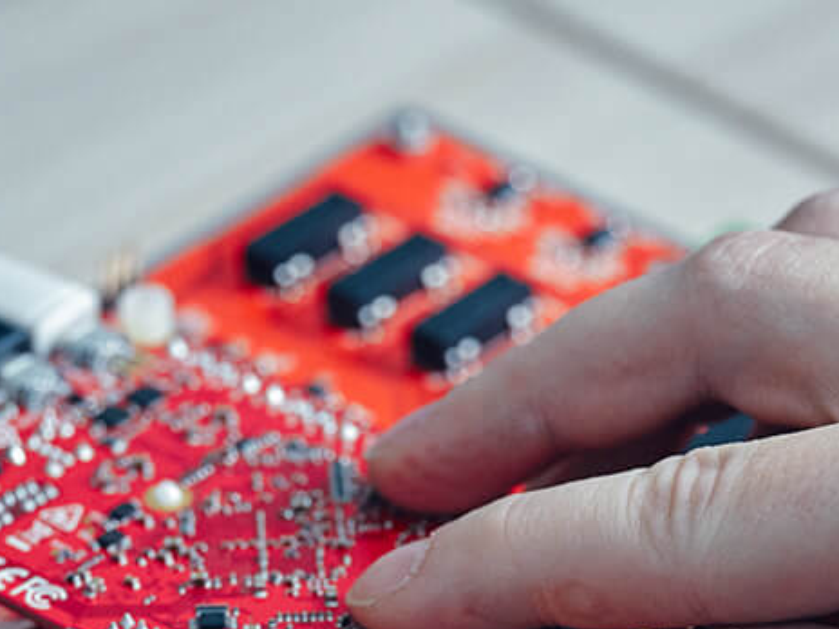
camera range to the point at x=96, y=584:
45 cm
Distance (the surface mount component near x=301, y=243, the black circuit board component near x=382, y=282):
2 cm
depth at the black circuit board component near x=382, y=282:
53 cm
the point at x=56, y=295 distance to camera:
51 cm
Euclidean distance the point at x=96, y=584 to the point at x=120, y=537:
1 cm
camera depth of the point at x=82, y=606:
45 cm
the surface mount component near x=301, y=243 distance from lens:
54 cm
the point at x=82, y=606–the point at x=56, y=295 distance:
8 cm
